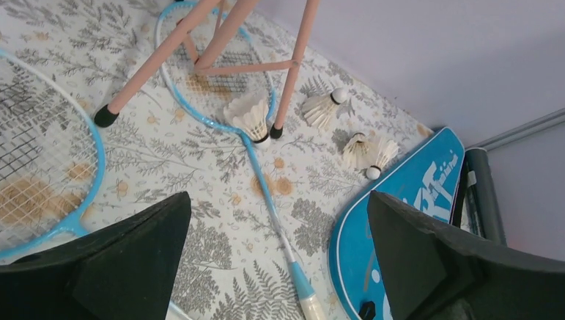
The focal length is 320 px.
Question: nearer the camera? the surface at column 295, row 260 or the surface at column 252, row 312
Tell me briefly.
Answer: the surface at column 252, row 312

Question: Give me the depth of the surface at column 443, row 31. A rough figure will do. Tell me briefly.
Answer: Roughly 26 inches.

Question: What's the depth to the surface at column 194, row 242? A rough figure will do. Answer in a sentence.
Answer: The camera is 15 inches from the surface at column 194, row 242.

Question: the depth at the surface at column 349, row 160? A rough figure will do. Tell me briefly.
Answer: 24 inches.

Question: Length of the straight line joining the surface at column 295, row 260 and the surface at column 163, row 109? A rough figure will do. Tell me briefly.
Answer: Estimated: 11 inches.

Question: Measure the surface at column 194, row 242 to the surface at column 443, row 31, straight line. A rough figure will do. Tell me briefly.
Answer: Approximately 25 inches.

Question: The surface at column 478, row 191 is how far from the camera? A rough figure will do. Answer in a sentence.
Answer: Its depth is about 33 inches.

